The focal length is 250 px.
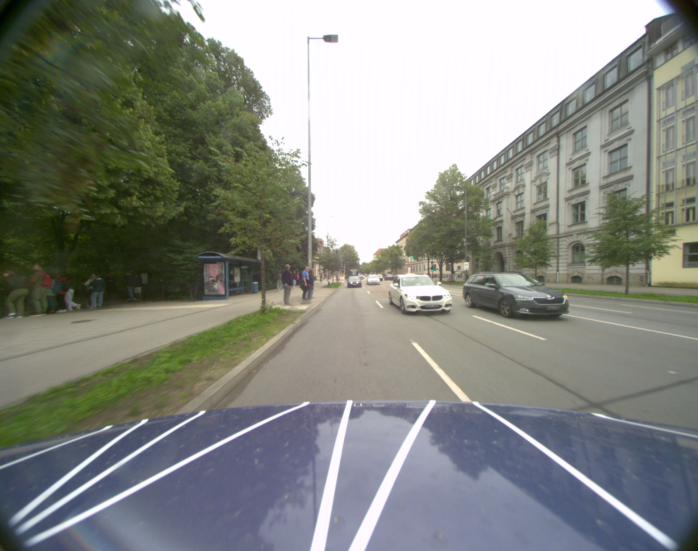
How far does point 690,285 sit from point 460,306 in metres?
22.7

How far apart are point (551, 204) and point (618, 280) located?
12.3 m

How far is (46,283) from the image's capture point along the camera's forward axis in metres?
8.51

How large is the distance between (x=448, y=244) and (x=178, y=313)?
1428 inches

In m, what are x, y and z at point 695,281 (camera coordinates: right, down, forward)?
(25.75, 0.24, 18.27)

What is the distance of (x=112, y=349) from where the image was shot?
4.82m

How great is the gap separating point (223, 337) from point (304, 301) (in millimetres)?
6868

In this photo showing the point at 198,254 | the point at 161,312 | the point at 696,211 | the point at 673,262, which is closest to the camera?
the point at 161,312

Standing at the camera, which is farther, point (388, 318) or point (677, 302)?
point (677, 302)

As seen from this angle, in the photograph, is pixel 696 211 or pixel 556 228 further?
pixel 556 228

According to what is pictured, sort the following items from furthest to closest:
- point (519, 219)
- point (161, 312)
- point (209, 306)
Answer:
point (519, 219)
point (209, 306)
point (161, 312)

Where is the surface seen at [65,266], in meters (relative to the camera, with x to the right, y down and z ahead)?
(-35.71, -1.47, 30.72)

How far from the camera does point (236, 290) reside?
16530 mm

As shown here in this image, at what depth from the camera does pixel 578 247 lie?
2979 centimetres

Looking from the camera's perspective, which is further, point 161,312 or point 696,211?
point 696,211

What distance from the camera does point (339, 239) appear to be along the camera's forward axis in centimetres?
2976

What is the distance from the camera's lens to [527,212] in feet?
117

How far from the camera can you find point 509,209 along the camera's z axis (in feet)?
129

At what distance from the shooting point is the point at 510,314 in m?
8.31

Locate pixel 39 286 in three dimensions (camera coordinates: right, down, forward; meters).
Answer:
(-10.71, 0.29, 8.43)

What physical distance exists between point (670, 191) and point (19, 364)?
35776 millimetres

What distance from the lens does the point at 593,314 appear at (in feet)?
26.3

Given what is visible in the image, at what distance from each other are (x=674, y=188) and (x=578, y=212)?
415 inches
